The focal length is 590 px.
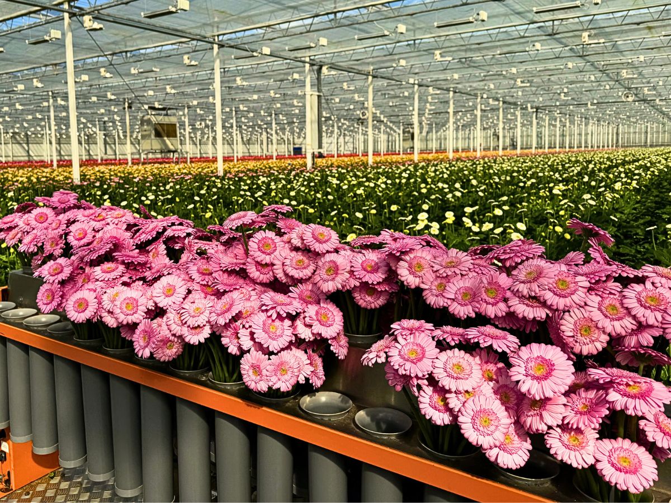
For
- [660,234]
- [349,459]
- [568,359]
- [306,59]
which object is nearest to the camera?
[568,359]

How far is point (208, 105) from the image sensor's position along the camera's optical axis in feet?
140

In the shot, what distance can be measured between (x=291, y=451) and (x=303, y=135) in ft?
214

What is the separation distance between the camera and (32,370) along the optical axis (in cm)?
268

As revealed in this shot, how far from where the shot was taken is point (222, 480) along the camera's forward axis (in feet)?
6.77

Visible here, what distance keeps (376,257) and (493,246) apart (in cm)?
43

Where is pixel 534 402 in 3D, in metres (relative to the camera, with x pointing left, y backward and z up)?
(-0.48, -1.41, -0.36)

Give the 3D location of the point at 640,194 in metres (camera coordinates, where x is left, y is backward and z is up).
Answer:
(-4.07, -7.83, 0.77)

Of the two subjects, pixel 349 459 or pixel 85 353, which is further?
pixel 85 353

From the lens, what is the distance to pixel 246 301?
6.62 ft

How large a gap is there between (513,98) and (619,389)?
46.3 m

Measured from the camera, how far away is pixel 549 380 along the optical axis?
1.35m

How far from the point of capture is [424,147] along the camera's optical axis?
7619cm

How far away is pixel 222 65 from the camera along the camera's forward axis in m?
26.0

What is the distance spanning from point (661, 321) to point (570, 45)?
24482 millimetres

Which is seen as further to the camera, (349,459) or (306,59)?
(306,59)

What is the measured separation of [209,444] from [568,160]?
57.3 feet

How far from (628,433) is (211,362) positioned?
53.7 inches

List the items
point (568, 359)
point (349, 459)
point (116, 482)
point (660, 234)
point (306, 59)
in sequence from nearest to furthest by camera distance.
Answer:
1. point (568, 359)
2. point (349, 459)
3. point (116, 482)
4. point (660, 234)
5. point (306, 59)

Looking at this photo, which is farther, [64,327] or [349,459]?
[64,327]

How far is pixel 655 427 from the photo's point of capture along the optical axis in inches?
53.0

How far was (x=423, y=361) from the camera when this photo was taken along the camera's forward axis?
1.51m

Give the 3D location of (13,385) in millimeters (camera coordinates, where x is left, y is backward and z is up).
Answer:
(1514, -2760, -633)
